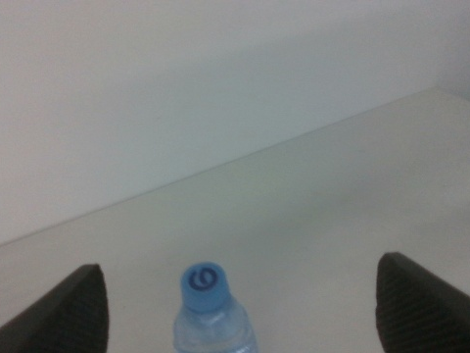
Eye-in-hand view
(1) In gripper-forward terms, how far away is the bottle from the tips? Report lengths in centimetres.
Solution: I'd say 12.9 cm.
(2) Where do I need to move, side to side and up and down, to be pointing at the bottle? Report lengths in centimetres.
Solution: Translate 1.7 cm left and 12.7 cm down.
